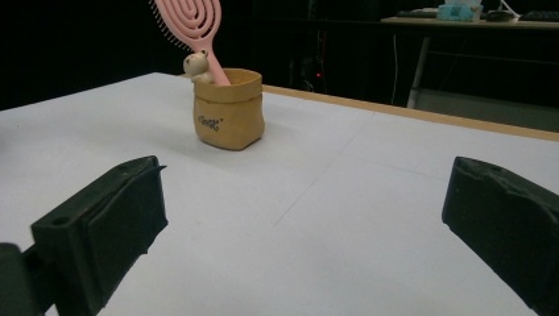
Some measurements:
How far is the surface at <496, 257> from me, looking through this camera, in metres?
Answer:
0.074 m.
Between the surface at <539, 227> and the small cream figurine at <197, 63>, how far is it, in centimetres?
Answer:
29.9 cm.
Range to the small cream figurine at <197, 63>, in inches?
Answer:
11.8 in.
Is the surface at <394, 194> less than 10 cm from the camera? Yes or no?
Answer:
No.
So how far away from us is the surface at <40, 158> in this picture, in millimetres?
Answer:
318 mm.
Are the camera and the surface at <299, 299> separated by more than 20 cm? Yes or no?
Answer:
No.
